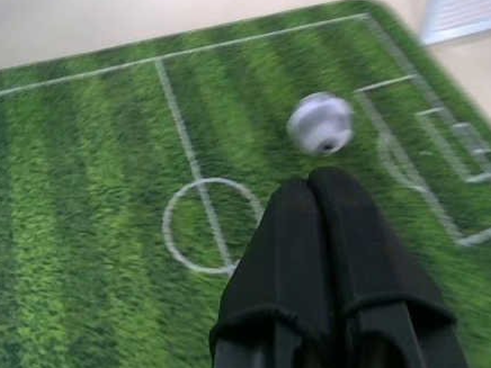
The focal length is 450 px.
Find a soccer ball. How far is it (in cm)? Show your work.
Position in the image: (320, 122)
Opposite edges: (287, 123), (351, 123)
Size in the image = 351 - 287 = 64 px
Real size ≈ 2.3 cm
Depth = focal length × real size / size in the image = 450 × 2.3 / 64 = 16.2 cm
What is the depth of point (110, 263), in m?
0.14
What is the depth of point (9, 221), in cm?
14.0
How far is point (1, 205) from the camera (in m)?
0.14
